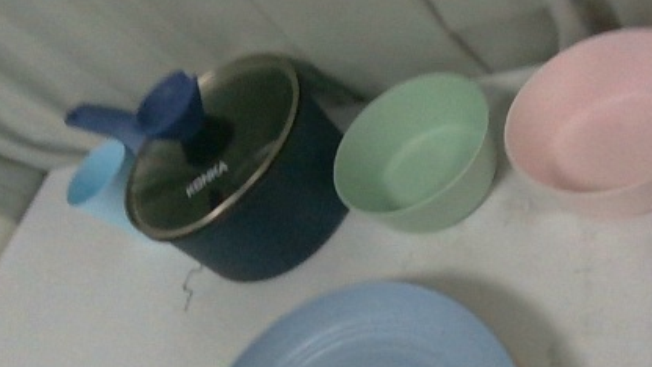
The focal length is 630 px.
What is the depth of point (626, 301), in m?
0.332
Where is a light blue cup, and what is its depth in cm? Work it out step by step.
Location: (97, 182)
Opposite edges: (102, 220), (131, 153)
Size in the image = sqrt((131 - 102)**2 + (220 - 153)**2) = 73 px
Real size ~ 6.7 cm
Distance = focal length * real size / size in the image = 630 * 6.7 / 73 = 57.8 cm
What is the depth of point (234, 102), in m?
0.468
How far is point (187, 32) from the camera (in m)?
0.483
